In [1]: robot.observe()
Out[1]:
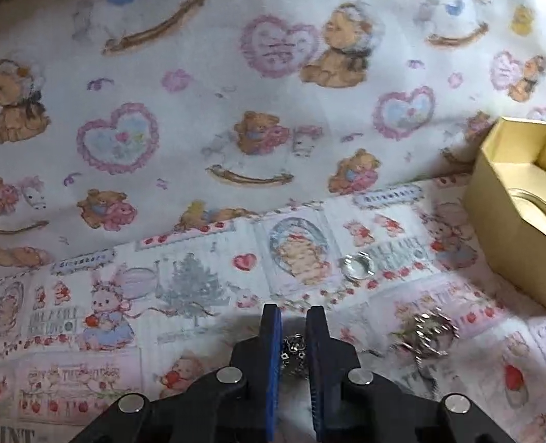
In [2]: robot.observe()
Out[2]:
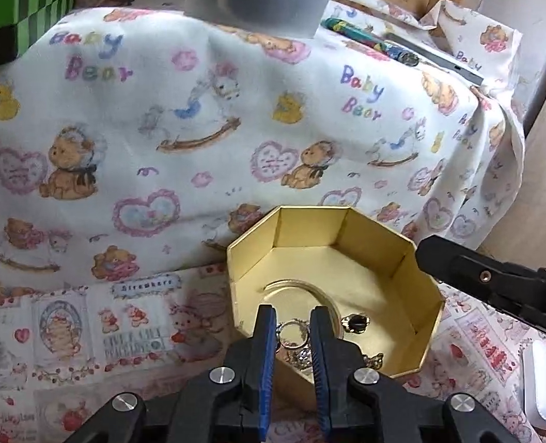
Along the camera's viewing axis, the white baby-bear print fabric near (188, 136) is 14.0 cm out.
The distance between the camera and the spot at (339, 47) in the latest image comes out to 15.0 cm.
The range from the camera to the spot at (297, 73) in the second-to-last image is 11.6 cm.
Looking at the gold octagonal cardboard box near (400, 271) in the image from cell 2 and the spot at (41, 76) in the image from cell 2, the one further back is the gold octagonal cardboard box near (400, 271) in the image from cell 2.
